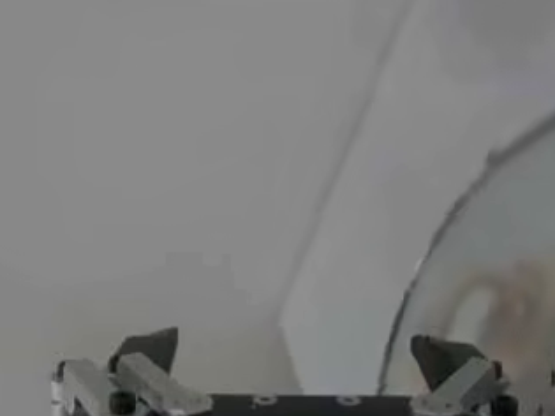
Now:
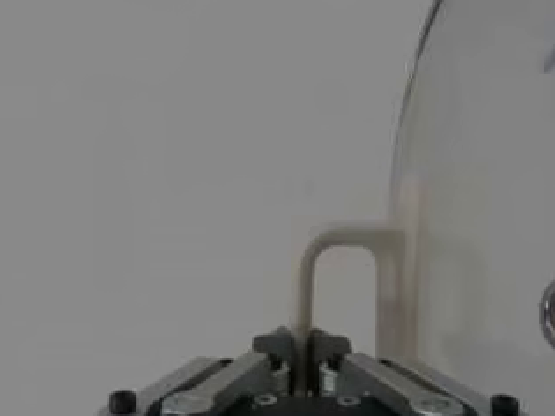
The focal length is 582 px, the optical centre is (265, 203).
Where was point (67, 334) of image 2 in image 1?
out of view
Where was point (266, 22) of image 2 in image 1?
out of view
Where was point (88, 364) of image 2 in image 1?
out of view
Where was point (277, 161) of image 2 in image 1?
out of view
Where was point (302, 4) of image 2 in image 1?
out of view
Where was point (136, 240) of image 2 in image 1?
out of view
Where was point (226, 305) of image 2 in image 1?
out of view
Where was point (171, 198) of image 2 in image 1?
out of view
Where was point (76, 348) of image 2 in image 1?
out of view
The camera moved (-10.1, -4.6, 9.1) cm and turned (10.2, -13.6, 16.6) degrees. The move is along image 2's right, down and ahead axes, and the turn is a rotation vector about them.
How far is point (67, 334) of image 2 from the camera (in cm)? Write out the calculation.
Same point in image 1: out of view, so can't triangulate
Depth by eye ≈ 53.3 cm
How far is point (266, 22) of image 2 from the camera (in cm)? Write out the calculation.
Same point in image 1: out of view, so can't triangulate
Depth by eye ≈ 50.8 cm
